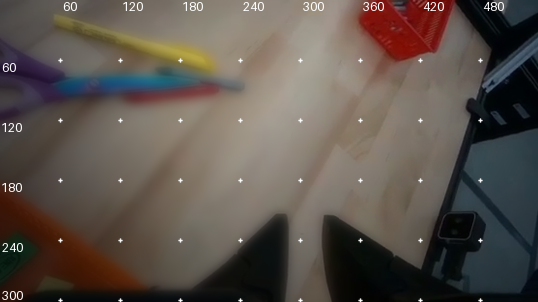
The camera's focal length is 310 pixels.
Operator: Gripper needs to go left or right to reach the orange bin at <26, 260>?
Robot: Left
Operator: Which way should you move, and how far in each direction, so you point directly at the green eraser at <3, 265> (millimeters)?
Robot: Left by 198 mm, down by 74 mm
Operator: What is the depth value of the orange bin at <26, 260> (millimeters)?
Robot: 218 mm
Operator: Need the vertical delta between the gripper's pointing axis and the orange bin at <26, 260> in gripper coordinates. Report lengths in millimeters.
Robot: Down by 75 mm
